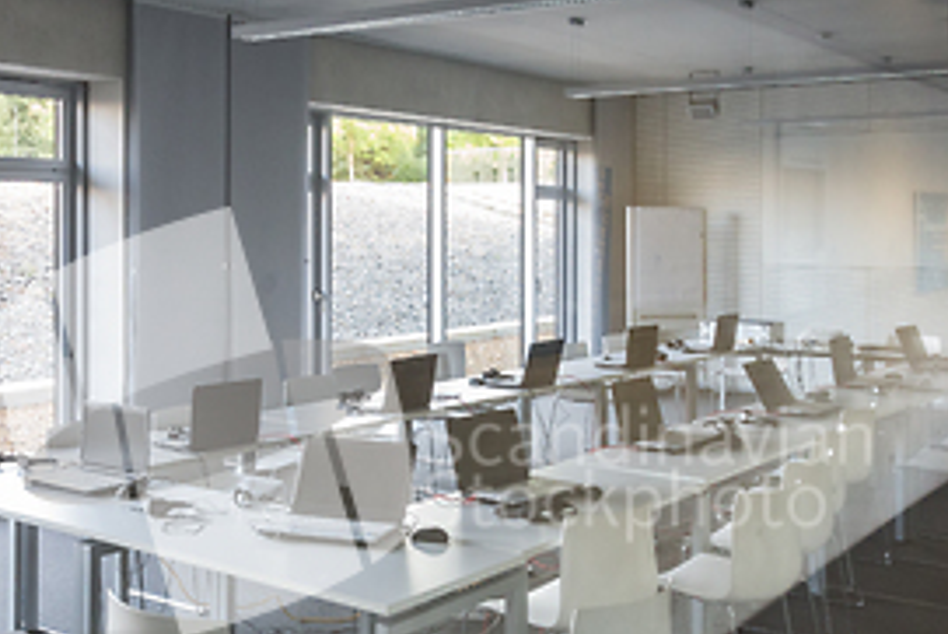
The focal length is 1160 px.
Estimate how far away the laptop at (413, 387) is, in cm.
600.4
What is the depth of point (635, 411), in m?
5.031
